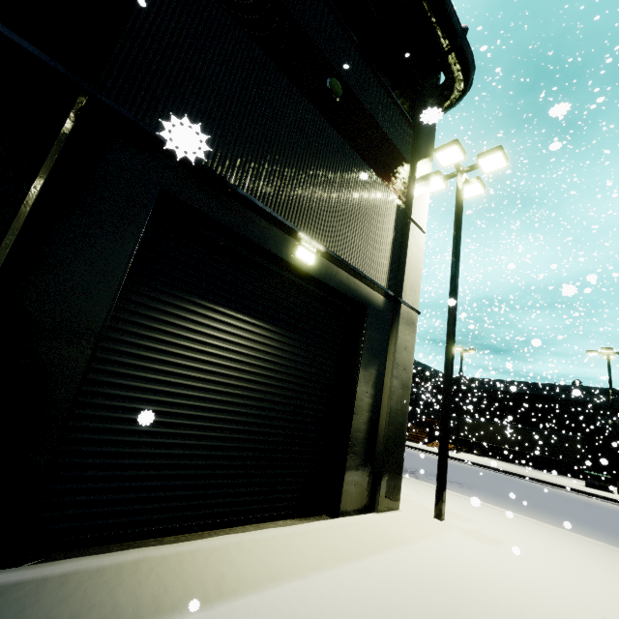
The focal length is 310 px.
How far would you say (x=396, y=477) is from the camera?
7266 millimetres

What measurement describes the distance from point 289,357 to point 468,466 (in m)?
22.7

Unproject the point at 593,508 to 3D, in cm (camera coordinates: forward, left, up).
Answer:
(1493, -1369, -959)

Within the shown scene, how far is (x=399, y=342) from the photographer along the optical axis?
783cm

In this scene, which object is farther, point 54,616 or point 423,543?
point 423,543

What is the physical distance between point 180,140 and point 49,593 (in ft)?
12.7

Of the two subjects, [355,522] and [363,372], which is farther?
[363,372]

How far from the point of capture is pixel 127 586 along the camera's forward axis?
2.95 metres

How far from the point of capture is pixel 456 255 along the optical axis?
891cm

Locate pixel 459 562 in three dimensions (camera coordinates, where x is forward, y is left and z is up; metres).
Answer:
(5.00, -2.43, -4.09)

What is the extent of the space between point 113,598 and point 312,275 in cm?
504

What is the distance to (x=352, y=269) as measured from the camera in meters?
6.66

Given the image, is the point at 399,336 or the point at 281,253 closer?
the point at 281,253

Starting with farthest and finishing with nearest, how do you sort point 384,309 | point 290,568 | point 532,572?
point 384,309 > point 532,572 > point 290,568

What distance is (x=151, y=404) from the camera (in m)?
4.27

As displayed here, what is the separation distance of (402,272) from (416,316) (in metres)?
1.30

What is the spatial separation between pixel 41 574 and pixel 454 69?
14.7 meters

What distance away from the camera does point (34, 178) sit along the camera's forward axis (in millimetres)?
3166

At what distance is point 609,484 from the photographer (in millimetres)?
20984

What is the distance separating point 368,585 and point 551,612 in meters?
2.51

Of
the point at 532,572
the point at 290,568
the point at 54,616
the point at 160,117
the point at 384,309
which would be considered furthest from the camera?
the point at 384,309

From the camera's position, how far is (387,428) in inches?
282

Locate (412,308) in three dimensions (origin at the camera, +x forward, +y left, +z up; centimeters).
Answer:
(831, -277, 4)
